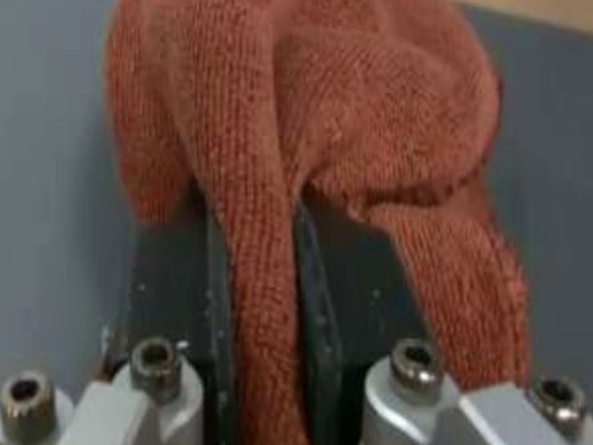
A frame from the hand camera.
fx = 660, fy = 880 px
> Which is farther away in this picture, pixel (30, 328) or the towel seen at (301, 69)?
pixel (30, 328)
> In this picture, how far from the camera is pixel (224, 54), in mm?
124 millimeters
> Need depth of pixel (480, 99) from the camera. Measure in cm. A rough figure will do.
15 centimeters
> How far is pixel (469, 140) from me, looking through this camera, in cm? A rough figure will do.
15 centimeters
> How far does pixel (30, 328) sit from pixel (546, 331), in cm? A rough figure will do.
15 centimeters
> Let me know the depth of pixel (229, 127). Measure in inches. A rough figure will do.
5 inches
